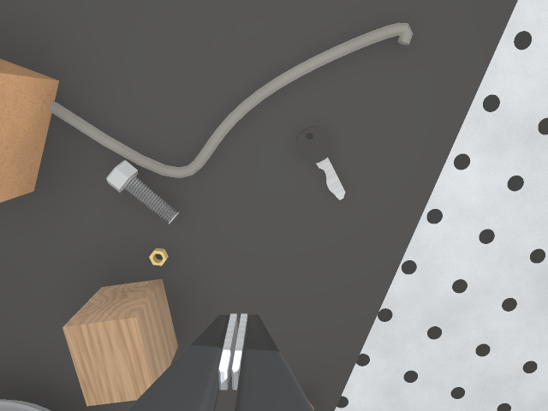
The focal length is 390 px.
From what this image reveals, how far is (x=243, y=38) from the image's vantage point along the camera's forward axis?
0.724 ft

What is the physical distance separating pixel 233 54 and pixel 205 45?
0.054 feet

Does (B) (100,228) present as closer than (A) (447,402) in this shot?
Yes

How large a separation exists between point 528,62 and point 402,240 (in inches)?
4.89

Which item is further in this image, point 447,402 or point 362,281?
point 447,402

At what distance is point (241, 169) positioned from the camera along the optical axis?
0.239 meters

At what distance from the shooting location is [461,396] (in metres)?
0.278

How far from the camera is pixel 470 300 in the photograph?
0.852 ft

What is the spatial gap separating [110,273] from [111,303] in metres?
0.031

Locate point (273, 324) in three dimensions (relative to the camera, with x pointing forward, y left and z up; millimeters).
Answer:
(264, 0, -80)

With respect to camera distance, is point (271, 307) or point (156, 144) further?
point (271, 307)

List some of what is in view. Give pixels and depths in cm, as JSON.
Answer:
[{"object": "bolt", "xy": [130, 181], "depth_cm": 23.0}, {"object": "block", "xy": [122, 341], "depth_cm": 21.2}, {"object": "key", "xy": [319, 156], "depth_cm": 23.4}, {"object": "nut", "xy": [155, 259], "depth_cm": 25.0}]

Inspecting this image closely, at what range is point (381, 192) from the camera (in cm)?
24.2

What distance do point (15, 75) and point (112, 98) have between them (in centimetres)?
5.0

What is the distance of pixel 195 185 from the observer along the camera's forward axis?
24.1 centimetres

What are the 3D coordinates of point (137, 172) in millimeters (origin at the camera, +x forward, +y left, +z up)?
(235, 82, 20)

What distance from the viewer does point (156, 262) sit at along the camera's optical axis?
24.8 cm

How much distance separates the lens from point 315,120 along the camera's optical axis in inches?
9.11
